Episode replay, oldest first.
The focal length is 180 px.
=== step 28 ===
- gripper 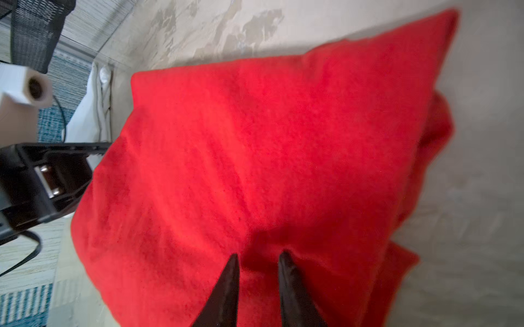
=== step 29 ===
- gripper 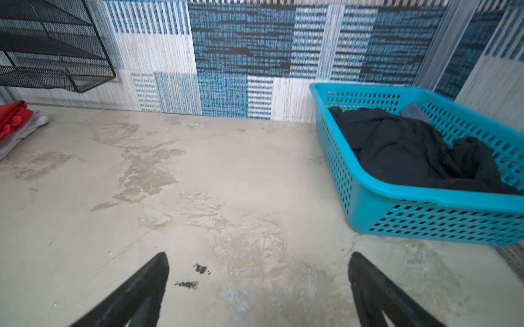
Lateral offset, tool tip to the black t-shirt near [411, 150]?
262 mm to the right
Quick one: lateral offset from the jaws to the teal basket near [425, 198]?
140 mm to the right
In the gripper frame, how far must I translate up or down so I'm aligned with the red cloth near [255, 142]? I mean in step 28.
50 mm up
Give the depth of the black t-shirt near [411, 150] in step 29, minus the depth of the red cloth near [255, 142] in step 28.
208 mm
